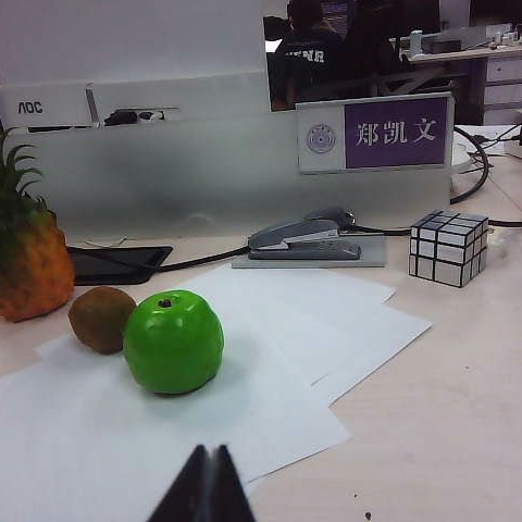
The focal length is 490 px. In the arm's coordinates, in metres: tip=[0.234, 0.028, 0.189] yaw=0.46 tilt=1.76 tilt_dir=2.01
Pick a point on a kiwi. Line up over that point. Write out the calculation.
Kiwi: at (101, 318)
Spot straight below the gripper: below the picture
Offset right in the picture ≈ -0.148 m
Offset up in the picture ≈ 0.314 m
Picture right, in the arm's axes = (cos(yaw), sin(yaw)) = (cos(0.46), sin(0.46)) = (0.896, 0.444)
Picture up, in the arm's axes = (-sin(yaw), cos(yaw)) = (-0.444, 0.896)
Move = offset right · picture right + offset up · picture up = -0.148 · (0.896, 0.444) + 0.314 · (-0.444, 0.896) = (-0.272, 0.216) m
Goal = tip + move = (0.234, 0.028) + (-0.272, 0.216) = (-0.038, 0.244) m
Distance to move = √((-0.272)² + 0.216²) = 0.347 m
Lined up to begin with (within 0.02 m)? 0.347 ≥ 0.02, so no
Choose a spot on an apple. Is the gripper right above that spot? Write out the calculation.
Apple: at (174, 340)
Spot straight below the gripper: below the picture
Offset right in the picture ≈ -0.068 m
Offset up in the picture ≈ 0.242 m
Picture right, in the arm's axes = (cos(yaw), sin(yaw)) = (cos(0.46), sin(0.46)) = (0.896, 0.444)
Picture up, in the arm's axes = (-sin(yaw), cos(yaw)) = (-0.444, 0.896)
Move = offset right · picture right + offset up · picture up = -0.068 · (0.896, 0.444) + 0.242 · (-0.444, 0.896) = (-0.168, 0.187) m
Goal = tip + move = (0.234, 0.028) + (-0.168, 0.187) = (0.066, 0.215) m
Distance to move = √((-0.168)² + 0.187²) = 0.251 m
Lined up (within 0.02 m)? 0.251 ≥ 0.02, so no
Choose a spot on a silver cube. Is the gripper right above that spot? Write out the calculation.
Silver cube: at (448, 246)
Spot straight below the gripper: below the picture
Offset right in the picture ≈ 0.181 m
Offset up in the picture ≈ 0.393 m
Picture right, in the arm's axes = (cos(yaw), sin(yaw)) = (cos(0.46), sin(0.46)) = (0.896, 0.444)
Picture up, in the arm's axes = (-sin(yaw), cos(yaw)) = (-0.444, 0.896)
Move = offset right · picture right + offset up · picture up = 0.181 · (0.896, 0.444) + 0.393 · (-0.444, 0.896) = (-0.012, 0.432) m
Goal = tip + move = (0.234, 0.028) + (-0.012, 0.432) = (0.222, 0.460) m
Distance to move = √((-0.012)² + 0.432²) = 0.432 m
Lined up (within 0.02 m)? 0.432 ≥ 0.02, so no
